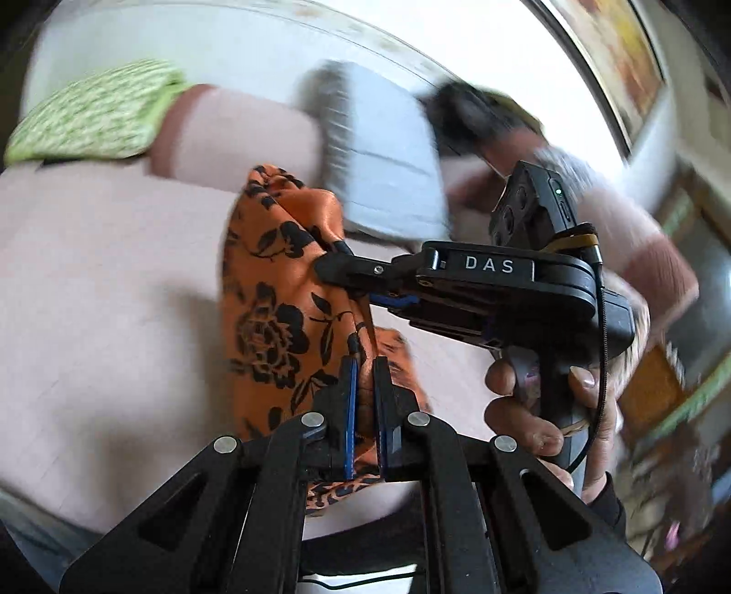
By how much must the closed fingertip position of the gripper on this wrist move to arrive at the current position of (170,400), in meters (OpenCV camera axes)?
(-0.226, 0.084, 0.131)

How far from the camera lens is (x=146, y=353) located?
279mm

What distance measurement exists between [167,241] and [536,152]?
3.143 ft

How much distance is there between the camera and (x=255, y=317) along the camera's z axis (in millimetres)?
153

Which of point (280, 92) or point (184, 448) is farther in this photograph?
point (280, 92)

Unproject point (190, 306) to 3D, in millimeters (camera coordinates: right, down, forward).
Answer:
(-255, 11, 364)

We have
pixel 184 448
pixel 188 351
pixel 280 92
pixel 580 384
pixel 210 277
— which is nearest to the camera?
pixel 580 384

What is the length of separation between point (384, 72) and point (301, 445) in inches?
41.32

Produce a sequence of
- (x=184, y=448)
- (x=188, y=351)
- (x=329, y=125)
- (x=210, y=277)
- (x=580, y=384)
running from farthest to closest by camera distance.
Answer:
(x=329, y=125), (x=210, y=277), (x=188, y=351), (x=184, y=448), (x=580, y=384)

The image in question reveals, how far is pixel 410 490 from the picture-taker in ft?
1.09

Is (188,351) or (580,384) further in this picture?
(188,351)

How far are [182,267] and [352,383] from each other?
43.4cm

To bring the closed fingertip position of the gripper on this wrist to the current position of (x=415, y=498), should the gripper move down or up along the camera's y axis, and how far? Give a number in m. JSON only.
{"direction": "down", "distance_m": 0.251}

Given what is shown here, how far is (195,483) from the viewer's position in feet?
0.16

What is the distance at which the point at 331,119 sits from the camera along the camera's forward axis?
63.9 centimetres

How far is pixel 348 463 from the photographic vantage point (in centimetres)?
6.5

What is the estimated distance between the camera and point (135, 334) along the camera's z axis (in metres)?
0.28

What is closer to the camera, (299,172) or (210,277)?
(210,277)

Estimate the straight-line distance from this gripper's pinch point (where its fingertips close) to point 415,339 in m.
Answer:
0.44

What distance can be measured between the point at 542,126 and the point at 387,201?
28.96 inches

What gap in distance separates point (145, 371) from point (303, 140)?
66.1 cm

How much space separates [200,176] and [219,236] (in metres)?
0.24

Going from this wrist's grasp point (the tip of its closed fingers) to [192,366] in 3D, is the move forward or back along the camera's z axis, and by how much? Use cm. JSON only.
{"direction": "forward", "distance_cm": 17.7}

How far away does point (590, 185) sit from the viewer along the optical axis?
1.688 ft

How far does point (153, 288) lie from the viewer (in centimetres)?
34.6

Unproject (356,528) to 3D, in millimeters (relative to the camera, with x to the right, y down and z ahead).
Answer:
(-6, 281, 260)

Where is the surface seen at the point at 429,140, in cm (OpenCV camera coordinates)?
(22.5, -52.5, 80.8)
